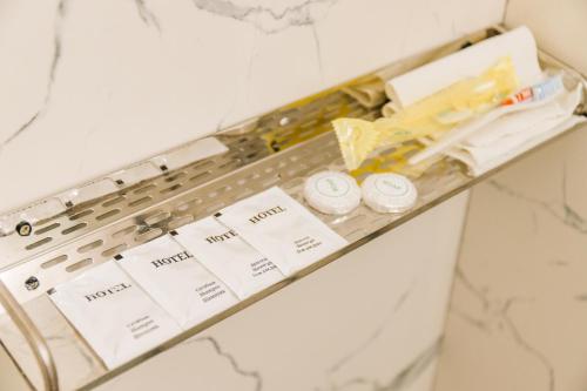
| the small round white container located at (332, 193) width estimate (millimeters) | 45 |
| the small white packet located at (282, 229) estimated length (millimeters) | 89 |
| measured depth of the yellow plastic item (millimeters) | 959 |
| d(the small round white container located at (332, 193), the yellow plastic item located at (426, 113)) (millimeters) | 134 |
